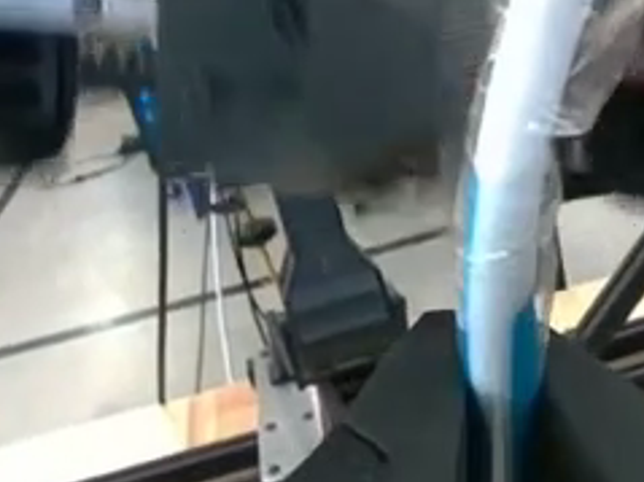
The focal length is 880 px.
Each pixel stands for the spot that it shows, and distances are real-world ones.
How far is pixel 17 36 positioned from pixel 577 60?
11.8cm

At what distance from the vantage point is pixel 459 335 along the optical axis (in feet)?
0.321

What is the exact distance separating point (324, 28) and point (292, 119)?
18 mm

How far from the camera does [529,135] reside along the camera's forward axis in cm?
8.3

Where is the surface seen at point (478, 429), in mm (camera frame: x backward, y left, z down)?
(-92, -17, 20)

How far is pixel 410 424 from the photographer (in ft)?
0.251

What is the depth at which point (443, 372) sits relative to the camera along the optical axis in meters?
0.088

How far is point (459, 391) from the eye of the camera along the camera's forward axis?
84mm

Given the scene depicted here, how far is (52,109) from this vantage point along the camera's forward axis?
6.75 inches

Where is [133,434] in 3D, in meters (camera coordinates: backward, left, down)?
(-0.769, 0.158, 0.164)

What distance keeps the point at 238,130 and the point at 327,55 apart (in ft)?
0.073

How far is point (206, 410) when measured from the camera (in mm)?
774

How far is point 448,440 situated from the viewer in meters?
0.074

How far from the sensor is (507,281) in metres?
0.089

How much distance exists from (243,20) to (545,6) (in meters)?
0.091

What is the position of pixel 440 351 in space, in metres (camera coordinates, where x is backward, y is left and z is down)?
(-0.094, -0.013, 0.012)
